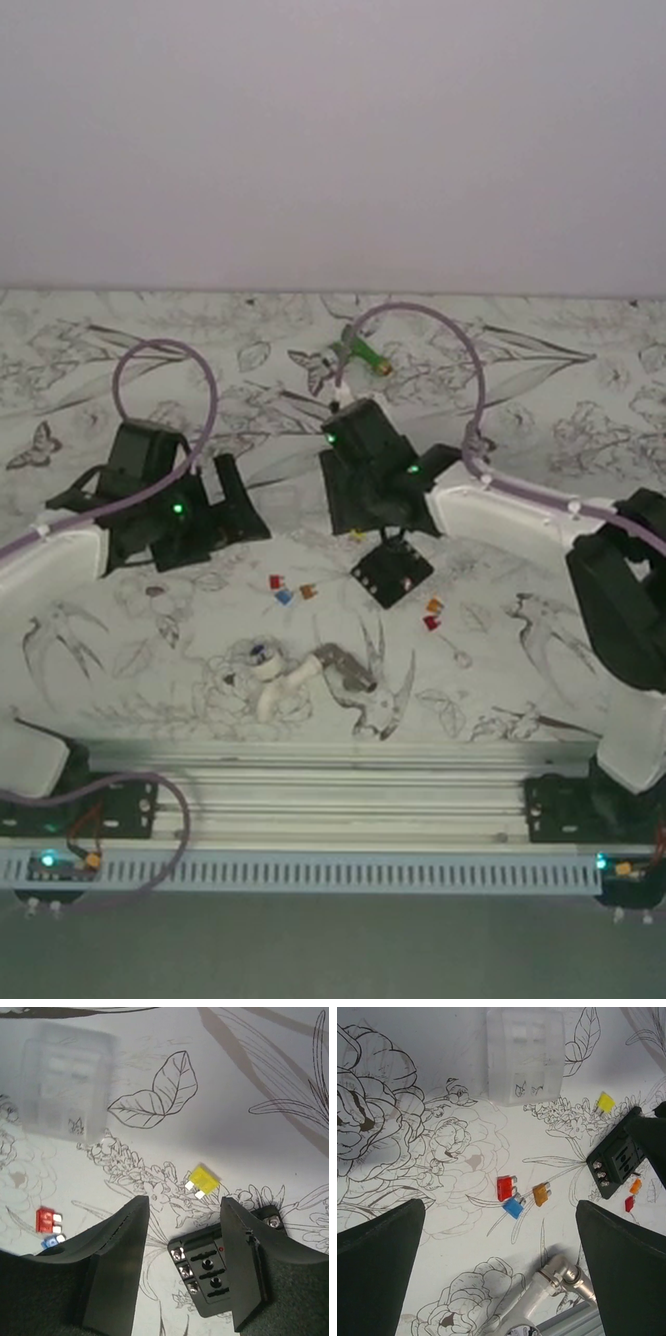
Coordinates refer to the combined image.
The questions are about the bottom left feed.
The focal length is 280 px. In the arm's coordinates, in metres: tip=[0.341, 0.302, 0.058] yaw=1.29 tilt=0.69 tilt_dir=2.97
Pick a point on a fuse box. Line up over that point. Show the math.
Fuse box: pixel (204, 1269)
Going straight down, the gripper lands at: (187, 1182)
Error right in the image ≈ 0.013 m
Error up in the image ≈ -0.058 m
Image right, in the arm's axes = (cos(yaw), sin(yaw)) = (cos(1.29), sin(1.29)) = (0.277, 0.961)
Image up, in the arm's axes = (-sin(yaw), cos(yaw)) = (-0.961, 0.277)
Move = error right × image right + error up × image up = 0.013 × (0.277, 0.961) + (-0.058) × (-0.961, 0.277) = (0.059, -0.004) m
Target = tip + move = (0.341, 0.302) + (0.059, -0.004) = (0.400, 0.298) m
Length of the move = √(0.059² + (-0.004)²) = 0.059 m
Lined up before moving (within 0.02 m)? 0.059 ≥ 0.02, so no
